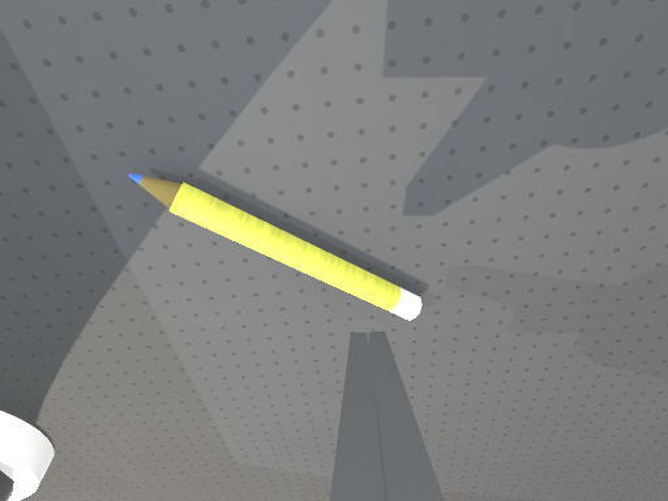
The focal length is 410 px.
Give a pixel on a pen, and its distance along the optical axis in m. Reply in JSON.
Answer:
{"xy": [279, 245], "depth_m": 0.137}

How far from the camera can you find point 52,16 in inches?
4.01

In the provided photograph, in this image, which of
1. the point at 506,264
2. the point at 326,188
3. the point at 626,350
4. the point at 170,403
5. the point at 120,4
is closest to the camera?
the point at 120,4

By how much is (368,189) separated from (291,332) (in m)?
0.077

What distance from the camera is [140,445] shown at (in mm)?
242

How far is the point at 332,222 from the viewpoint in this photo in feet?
0.466

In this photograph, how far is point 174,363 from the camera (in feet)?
0.629

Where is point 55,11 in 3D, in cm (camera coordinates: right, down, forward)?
(-6.8, -5.9, 10.1)

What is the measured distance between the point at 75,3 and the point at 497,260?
0.490 ft

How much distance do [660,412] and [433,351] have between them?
143 mm

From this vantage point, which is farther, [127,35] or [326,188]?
[326,188]

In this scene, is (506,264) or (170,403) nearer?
(506,264)

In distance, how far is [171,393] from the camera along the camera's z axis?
0.208 metres

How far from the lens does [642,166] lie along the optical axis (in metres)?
0.130

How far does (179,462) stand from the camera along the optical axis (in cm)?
25.6

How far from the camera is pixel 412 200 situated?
0.137m

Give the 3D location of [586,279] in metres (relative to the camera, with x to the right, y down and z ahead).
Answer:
(0.098, 0.011, 0.161)
